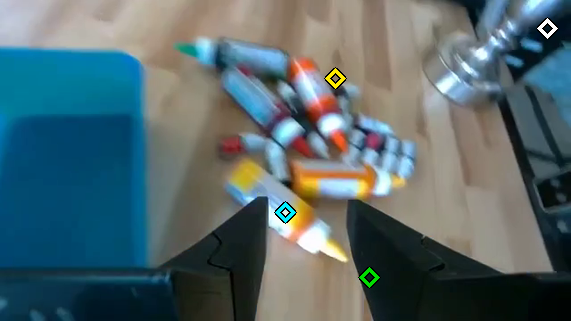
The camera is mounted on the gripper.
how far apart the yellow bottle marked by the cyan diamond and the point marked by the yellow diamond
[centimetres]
They're about 22.1 centimeters apart.
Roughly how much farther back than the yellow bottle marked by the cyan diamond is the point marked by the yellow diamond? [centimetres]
Looks like 14.5 centimeters.
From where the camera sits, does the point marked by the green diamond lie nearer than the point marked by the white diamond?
Yes.
